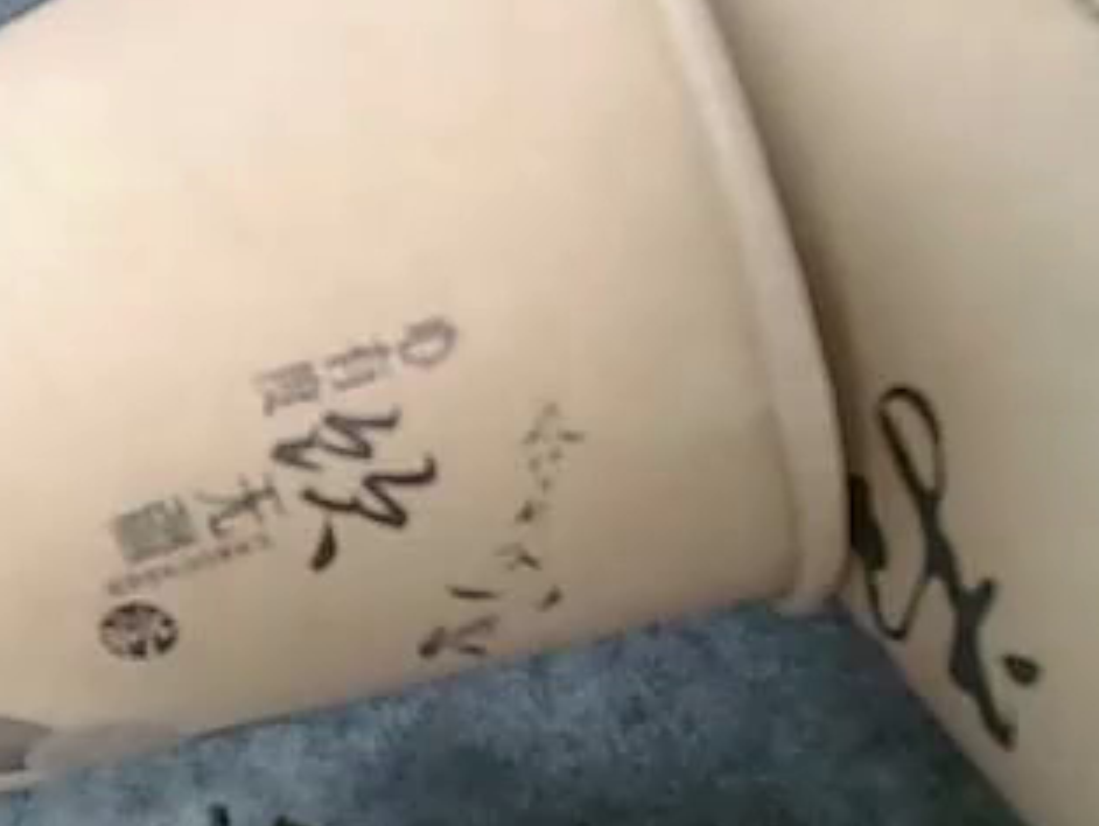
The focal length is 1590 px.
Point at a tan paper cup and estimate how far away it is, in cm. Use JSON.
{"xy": [306, 323], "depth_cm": 10.3}
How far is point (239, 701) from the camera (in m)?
0.124
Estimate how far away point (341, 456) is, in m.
0.106
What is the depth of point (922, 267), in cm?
9.8
